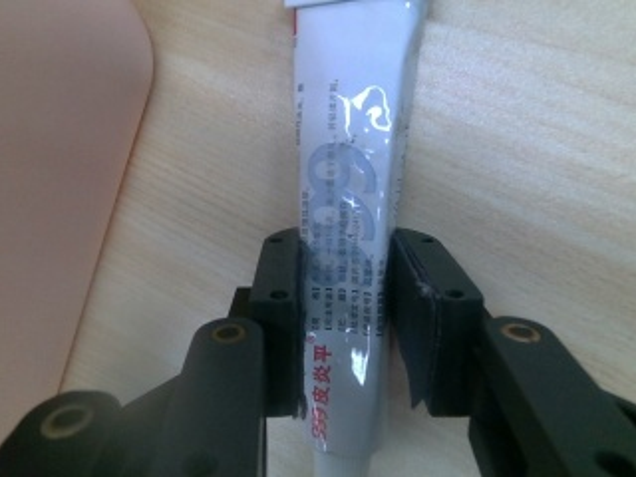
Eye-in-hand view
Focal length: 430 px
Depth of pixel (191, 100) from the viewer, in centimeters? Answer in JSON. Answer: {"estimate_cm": 10.8}
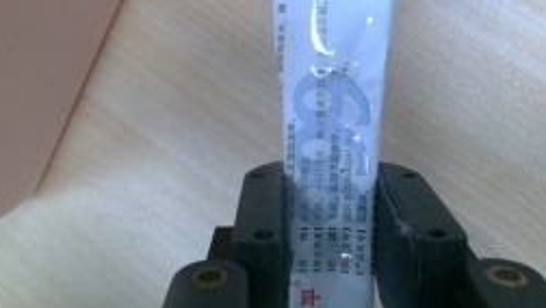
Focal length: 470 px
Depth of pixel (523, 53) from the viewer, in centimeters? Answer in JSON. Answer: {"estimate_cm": 12.0}
